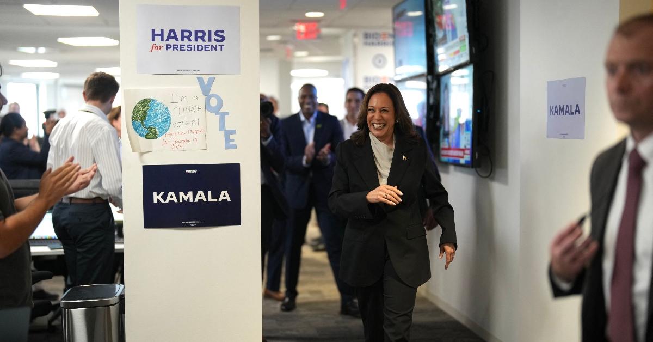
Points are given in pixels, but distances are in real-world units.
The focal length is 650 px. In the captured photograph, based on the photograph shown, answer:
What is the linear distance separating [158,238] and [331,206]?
34.9 inches

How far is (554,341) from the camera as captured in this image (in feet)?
11.4

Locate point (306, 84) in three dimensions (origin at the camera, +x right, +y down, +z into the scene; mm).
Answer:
(-175, -764, 5734)

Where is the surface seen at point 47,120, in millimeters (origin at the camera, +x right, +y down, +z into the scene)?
(-2521, -460, 5891)

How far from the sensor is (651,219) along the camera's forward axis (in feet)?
4.36

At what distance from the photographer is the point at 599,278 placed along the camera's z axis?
4.71 ft

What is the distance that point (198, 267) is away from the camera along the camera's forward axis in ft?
10.8

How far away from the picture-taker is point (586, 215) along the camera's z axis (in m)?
1.51

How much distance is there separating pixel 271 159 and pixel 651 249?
3442 mm

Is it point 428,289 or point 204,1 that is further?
point 428,289

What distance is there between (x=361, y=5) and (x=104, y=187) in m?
5.01

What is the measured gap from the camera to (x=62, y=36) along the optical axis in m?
8.05

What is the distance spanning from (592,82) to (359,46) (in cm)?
737

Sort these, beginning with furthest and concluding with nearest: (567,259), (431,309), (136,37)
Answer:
(431,309)
(136,37)
(567,259)

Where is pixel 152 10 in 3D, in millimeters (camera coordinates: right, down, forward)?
(-844, -778, 3152)

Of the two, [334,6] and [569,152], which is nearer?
[569,152]

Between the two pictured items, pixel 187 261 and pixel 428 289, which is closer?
pixel 187 261

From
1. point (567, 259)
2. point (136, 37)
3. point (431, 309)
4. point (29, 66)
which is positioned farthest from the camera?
point (29, 66)

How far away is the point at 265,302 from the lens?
5707 mm

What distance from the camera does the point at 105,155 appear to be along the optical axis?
380 cm

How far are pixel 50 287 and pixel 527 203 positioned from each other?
4641mm

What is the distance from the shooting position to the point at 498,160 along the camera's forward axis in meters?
4.21

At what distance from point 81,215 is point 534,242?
2.63 metres
